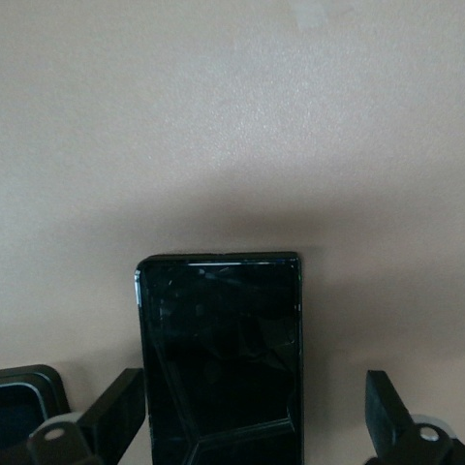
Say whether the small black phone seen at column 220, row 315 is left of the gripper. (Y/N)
Y
